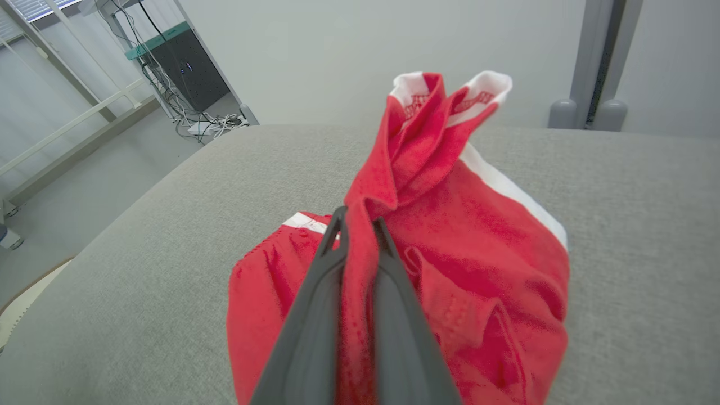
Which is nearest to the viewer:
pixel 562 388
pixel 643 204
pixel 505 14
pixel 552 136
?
pixel 562 388

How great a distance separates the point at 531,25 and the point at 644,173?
34.7 centimetres

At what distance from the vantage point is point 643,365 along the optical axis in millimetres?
120

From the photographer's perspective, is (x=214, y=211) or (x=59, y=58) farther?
(x=59, y=58)

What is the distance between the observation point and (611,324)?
13.6cm

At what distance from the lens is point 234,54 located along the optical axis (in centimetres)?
82.8

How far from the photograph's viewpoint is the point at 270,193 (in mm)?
318

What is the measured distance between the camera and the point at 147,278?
0.28 m

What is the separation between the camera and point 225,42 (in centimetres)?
80.8

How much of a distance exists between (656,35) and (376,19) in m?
0.45

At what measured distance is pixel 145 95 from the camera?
2.21 m

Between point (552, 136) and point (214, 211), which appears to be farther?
point (214, 211)

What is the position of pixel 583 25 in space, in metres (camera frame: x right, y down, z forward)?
(0.335, -0.256, 0.394)

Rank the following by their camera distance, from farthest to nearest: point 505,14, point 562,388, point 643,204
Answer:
point 505,14 → point 643,204 → point 562,388

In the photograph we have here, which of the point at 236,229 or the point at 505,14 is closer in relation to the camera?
the point at 236,229

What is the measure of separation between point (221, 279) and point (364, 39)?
0.56 m

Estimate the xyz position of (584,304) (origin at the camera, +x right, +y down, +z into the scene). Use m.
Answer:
(0.124, 0.059, 0.146)

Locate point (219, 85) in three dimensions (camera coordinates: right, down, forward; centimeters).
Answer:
(-91.3, -73.4, 178.5)

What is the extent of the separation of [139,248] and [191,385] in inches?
8.68

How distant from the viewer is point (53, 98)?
1848 millimetres

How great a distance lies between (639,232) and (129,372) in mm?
382

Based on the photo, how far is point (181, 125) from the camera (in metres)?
1.78

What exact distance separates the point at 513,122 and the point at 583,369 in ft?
1.70
